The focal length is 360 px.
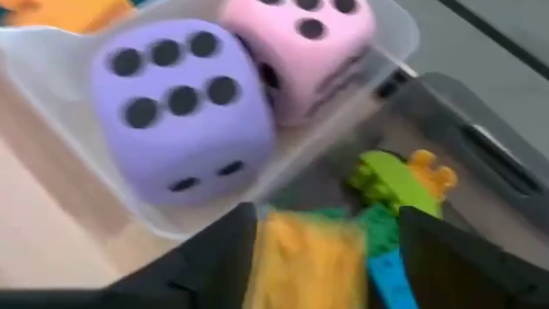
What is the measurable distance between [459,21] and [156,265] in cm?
188.3

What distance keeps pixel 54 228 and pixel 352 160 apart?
0.200m

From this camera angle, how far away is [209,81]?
177mm

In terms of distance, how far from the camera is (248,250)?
0.094 metres

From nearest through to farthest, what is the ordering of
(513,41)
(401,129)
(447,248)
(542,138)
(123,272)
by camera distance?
1. (447,248)
2. (123,272)
3. (401,129)
4. (542,138)
5. (513,41)

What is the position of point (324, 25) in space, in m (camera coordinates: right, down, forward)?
(0.029, -0.074, 0.205)

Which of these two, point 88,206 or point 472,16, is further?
point 472,16

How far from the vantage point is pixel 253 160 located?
20.2cm

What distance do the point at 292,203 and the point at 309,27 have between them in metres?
0.114

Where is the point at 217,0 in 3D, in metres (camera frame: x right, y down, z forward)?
(-0.041, -0.111, 0.261)

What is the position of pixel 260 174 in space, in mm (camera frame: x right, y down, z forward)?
(-9, 13, 232)

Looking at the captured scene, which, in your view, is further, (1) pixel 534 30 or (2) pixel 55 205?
(1) pixel 534 30

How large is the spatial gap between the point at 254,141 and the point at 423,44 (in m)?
1.560

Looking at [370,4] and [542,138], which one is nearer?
[370,4]

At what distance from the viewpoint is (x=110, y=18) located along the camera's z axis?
0.213 m

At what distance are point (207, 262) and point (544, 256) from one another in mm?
258

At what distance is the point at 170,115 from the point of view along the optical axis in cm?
16.8

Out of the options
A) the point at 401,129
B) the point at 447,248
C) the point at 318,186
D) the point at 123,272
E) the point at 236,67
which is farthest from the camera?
the point at 401,129

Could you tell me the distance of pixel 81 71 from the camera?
20.6 centimetres

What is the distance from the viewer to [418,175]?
0.237 metres

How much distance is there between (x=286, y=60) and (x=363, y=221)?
108mm

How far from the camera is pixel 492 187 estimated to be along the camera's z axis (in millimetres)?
252

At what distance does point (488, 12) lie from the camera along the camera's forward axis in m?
1.655
